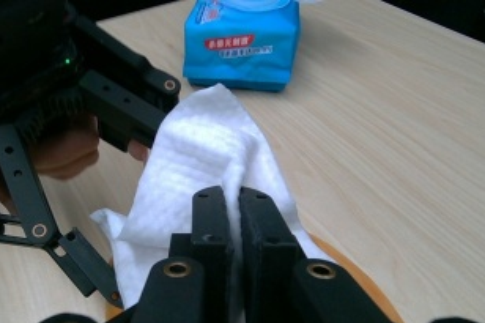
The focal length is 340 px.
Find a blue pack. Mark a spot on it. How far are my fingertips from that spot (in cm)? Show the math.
Where the fingertips would meet: pixel (222, 209), depth ≈ 11.2 cm
Blue pack: pixel (240, 32), depth ≈ 32.7 cm
Forward = object depth - fingertip depth = 32.7 - 11.2 = 21.5 cm
Right of the fingertips ≈ 3.4 cm
Down from the fingertips ≈ -15.7 cm
Straight-line distance = sqrt(forward^2 + right^2 + down^2) = sqrt(21.5^2 + 3.4^2 + (-15.7)^2) = 26.8 cm
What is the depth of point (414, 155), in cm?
30.2
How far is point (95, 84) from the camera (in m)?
0.14
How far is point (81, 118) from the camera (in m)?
0.18
